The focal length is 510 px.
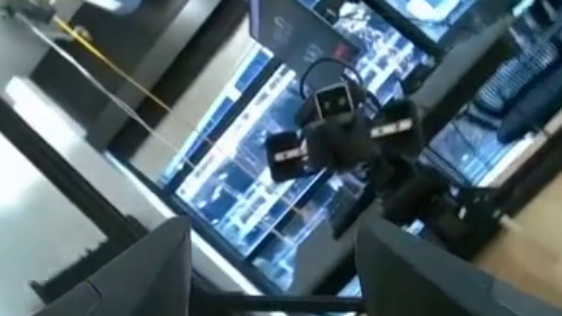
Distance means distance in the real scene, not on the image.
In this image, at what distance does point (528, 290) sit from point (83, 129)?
4.25 m

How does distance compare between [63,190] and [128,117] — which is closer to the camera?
[63,190]

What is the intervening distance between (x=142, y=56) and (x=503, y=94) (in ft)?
9.07

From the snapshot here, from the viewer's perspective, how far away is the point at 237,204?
432.4cm

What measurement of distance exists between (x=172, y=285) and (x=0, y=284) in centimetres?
375.1

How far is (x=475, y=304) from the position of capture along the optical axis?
0.07 meters

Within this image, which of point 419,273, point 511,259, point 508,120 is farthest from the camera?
point 508,120

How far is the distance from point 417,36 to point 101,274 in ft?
5.79

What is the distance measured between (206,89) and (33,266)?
1966mm

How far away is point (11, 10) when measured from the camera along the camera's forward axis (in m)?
3.35

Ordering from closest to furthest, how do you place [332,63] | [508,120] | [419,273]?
[419,273]
[332,63]
[508,120]

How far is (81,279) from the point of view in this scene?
3.51 meters

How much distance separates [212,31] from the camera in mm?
4237

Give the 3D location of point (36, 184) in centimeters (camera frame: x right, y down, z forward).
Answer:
(-197.5, 21.5, 390.3)

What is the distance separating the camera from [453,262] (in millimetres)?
85

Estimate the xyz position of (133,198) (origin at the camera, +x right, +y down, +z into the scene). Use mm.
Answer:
(-1256, 343, 4183)

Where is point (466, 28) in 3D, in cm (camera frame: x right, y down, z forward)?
(119.3, -84.2, 339.0)

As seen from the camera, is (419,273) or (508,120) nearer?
(419,273)

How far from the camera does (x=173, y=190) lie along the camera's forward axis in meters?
4.38

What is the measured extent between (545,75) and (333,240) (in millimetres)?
2282

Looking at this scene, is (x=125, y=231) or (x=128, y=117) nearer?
(x=125, y=231)

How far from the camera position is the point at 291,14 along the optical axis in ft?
4.28

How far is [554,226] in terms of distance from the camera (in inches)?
25.23
